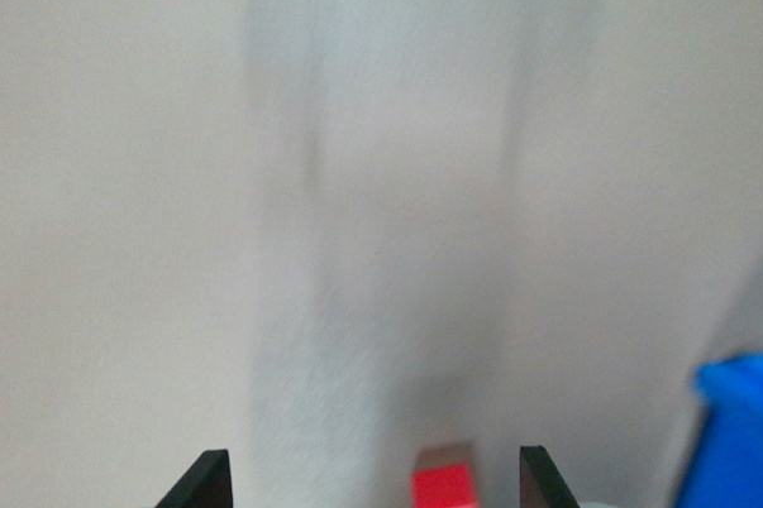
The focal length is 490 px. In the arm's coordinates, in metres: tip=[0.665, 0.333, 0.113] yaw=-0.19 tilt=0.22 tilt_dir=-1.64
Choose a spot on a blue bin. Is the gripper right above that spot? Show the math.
Blue bin: at (747, 484)
Going straight down, the gripper lands at: (380, 325)
Gap right in the picture: about 0.195 m
Gap up in the picture: about -0.082 m
Picture right, in the arm's axes = (cos(yaw), sin(yaw)) = (cos(-0.19), sin(-0.19)) = (0.982, -0.189)
Picture up, in the arm's axes = (-sin(yaw), cos(yaw)) = (0.189, 0.982)
Move = gap right * picture right + gap up * picture up = 0.195 * (0.982, -0.189) + (-0.082) * (0.189, 0.982) = (0.176, -0.117) m
Goal = tip + move = (0.665, 0.333) + (0.176, -0.117) = (0.841, 0.216) m
Length of the move = sqrt(0.176^2 + (-0.117)^2) = 0.211 m
Lined up (within 0.02 m)? 0.211 >= 0.02, so no
